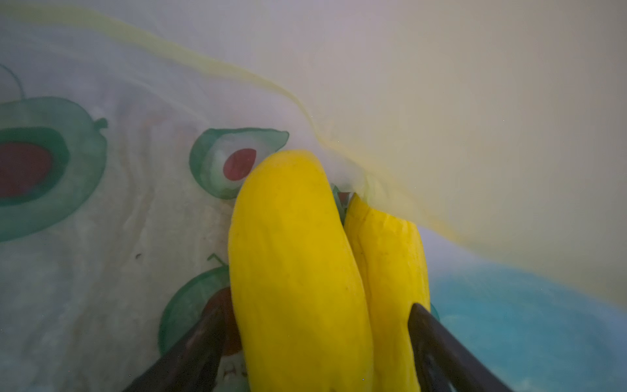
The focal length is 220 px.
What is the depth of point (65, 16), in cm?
9.5
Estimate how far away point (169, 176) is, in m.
0.10
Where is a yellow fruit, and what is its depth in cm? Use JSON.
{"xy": [297, 289], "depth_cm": 7.6}
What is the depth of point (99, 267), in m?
0.08
